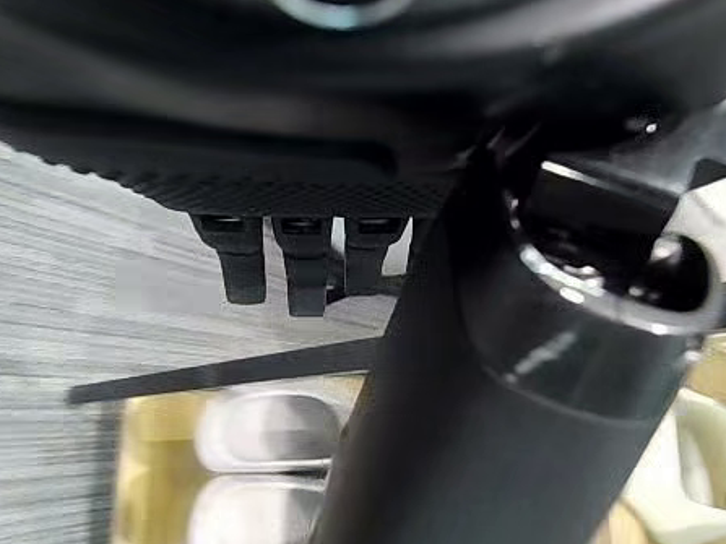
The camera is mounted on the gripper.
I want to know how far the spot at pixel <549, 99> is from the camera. 2.1 inches
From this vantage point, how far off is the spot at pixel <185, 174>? 2.9 inches
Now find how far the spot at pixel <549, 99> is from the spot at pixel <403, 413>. 1.5 inches
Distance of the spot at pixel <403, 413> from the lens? 2.2 inches
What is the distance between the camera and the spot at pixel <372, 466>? 2.4 inches
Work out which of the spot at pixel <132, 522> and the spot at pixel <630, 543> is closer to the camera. the spot at pixel <630, 543>
